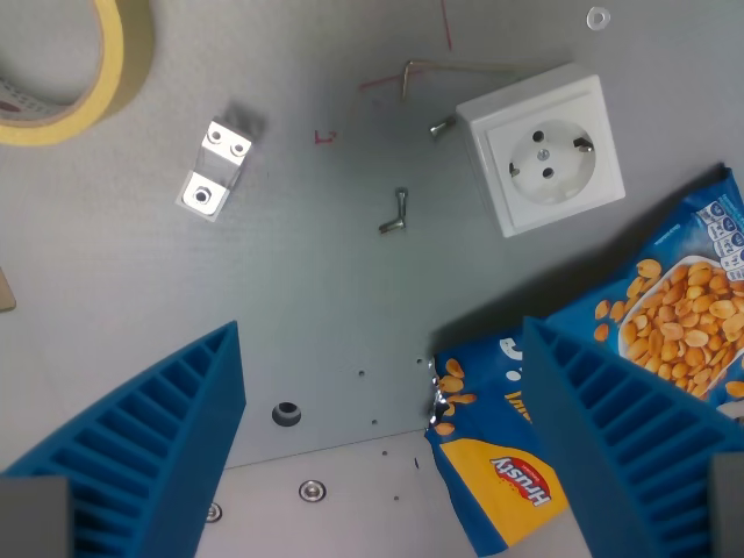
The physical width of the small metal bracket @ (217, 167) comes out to 0.8 inches.
